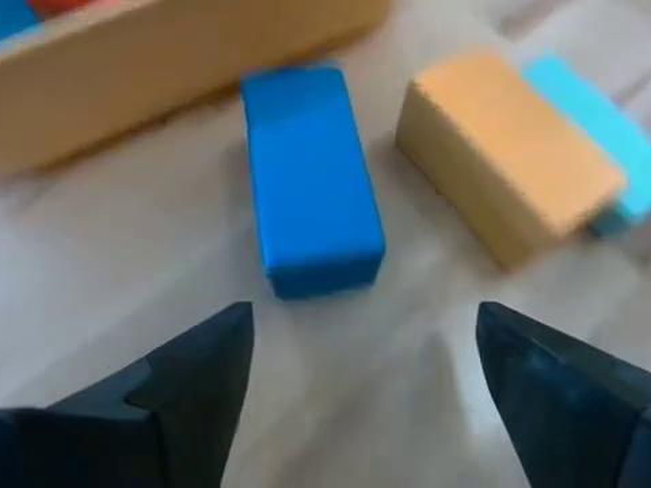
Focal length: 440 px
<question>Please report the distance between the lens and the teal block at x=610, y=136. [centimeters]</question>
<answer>13.4 cm</answer>
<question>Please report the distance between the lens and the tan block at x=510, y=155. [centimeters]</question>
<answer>11.5 cm</answer>
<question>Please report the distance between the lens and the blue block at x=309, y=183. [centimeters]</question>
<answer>11.2 cm</answer>
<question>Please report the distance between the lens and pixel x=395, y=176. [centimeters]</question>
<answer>14.7 cm</answer>
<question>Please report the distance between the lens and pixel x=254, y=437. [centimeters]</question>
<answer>11.5 cm</answer>
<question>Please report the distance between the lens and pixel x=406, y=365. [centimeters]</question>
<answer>12.3 cm</answer>
